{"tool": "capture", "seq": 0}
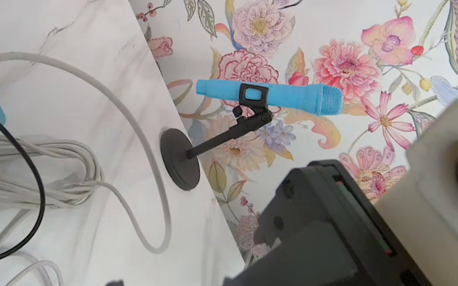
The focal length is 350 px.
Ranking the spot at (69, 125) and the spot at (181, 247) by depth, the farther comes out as the spot at (181, 247).
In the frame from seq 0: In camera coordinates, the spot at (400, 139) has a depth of 72.4 cm.
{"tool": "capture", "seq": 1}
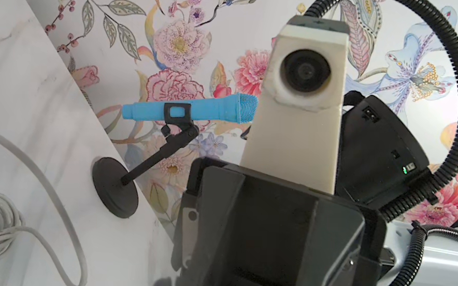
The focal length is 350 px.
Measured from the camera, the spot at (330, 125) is 16.3 cm away.
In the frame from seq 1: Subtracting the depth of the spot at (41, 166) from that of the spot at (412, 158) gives -25.5 cm.
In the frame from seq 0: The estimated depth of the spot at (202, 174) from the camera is 74.3 cm.
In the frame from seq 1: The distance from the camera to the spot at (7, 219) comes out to 36.7 cm.
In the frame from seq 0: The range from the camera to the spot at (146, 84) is 65.5 cm.
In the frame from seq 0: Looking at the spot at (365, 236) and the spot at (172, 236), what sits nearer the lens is the spot at (365, 236).
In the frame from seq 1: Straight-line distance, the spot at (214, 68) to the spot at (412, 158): 56.0 cm.
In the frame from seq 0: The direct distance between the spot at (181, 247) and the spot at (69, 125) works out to 25.9 cm.
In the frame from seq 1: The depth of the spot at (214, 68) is 74.6 cm.
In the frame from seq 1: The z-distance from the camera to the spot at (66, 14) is 74.8 cm.
